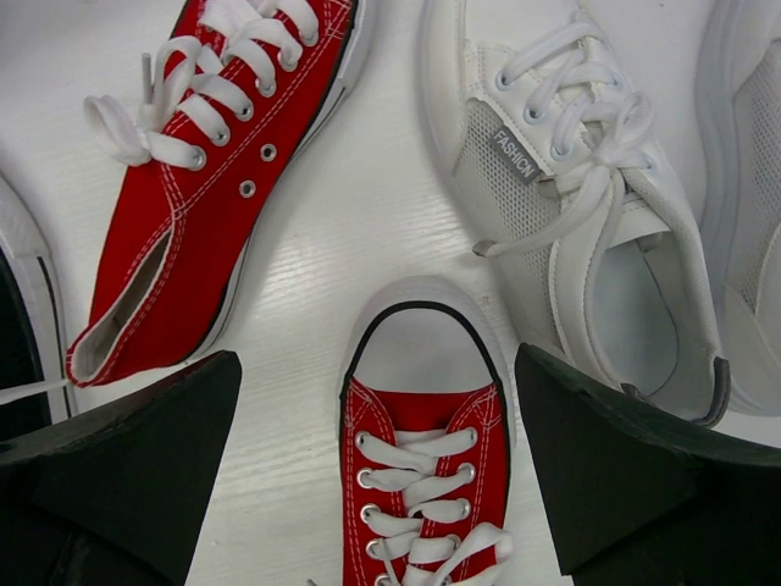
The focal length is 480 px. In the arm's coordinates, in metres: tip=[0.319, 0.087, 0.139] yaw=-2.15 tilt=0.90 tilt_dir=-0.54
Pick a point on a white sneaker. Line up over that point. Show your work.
White sneaker: at (575, 208)
Where the gripper would land: (390, 342)
Offset right in the image ~ 0.071 m
Offset up in the image ~ 0.052 m
Image right, in the arm's axes = (cos(yaw), sin(yaw)) = (cos(-2.15), sin(-2.15)) = (-0.547, -0.837)
Image up, in the arm's axes = (-sin(yaw), cos(yaw)) = (0.837, -0.547)
Move = offset right * image right + offset up * image up = 0.071 * (-0.547, -0.837) + 0.052 * (0.837, -0.547) = (0.005, -0.088) m
Goal = tip + move = (0.319, 0.087) + (0.005, -0.088) = (0.324, -0.001) m
Length of the move = sqrt(0.005**2 + (-0.088)**2) = 0.088 m
Lined up before moving (within 0.02 m)? 0.088 >= 0.02, so no
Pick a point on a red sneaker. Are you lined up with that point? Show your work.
Red sneaker: at (420, 488)
Where the gripper would land: (390, 342)
Offset right in the image ~ 0.012 m
Offset up in the image ~ -0.065 m
Image right, in the arm's axes = (cos(yaw), sin(yaw)) = (cos(-2.15), sin(-2.15)) = (-0.547, -0.837)
Image up, in the arm's axes = (-sin(yaw), cos(yaw)) = (0.837, -0.547)
Move = offset right * image right + offset up * image up = 0.012 * (-0.547, -0.837) + (-0.065) * (0.837, -0.547) = (-0.061, 0.026) m
Goal = tip + move = (0.319, 0.087) + (-0.061, 0.026) = (0.258, 0.113) m
Length of the move = sqrt((-0.061)**2 + 0.026**2) = 0.066 m
Lined up (within 0.02 m)? 0.066 >= 0.02, so no
